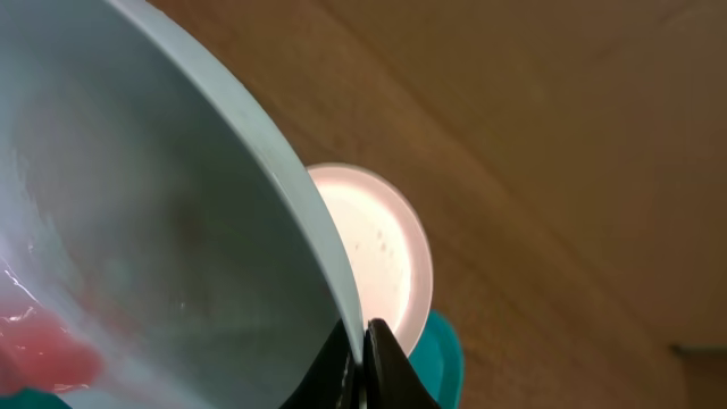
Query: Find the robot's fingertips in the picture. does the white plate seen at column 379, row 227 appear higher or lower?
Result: higher
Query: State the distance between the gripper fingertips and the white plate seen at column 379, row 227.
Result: 0.233 meters
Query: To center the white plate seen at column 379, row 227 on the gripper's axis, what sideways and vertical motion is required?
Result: right: 0.016 meters / down: 0.084 meters
